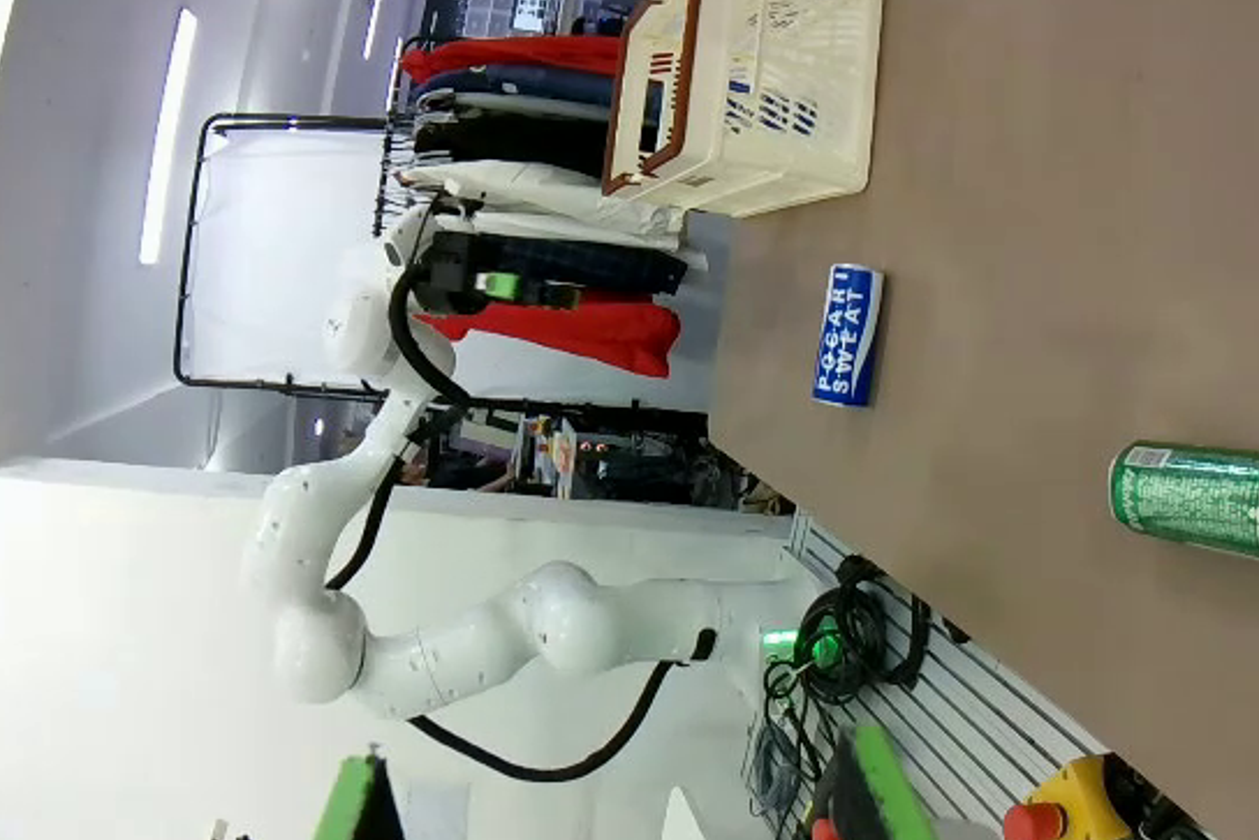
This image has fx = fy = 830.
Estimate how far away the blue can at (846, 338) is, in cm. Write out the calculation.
Real size ≈ 12.8 cm
Edge pixels: (839, 403), (855, 267)
Size in the image = sqrt((855 - 839)^2 + (403 - 267)^2) = 137 px
Depth = focal length * real size / size in the image = 830 * 12.8 / 137 = 77.5 cm
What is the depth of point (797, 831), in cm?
104.4
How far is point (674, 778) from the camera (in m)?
2.13
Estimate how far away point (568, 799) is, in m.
2.09
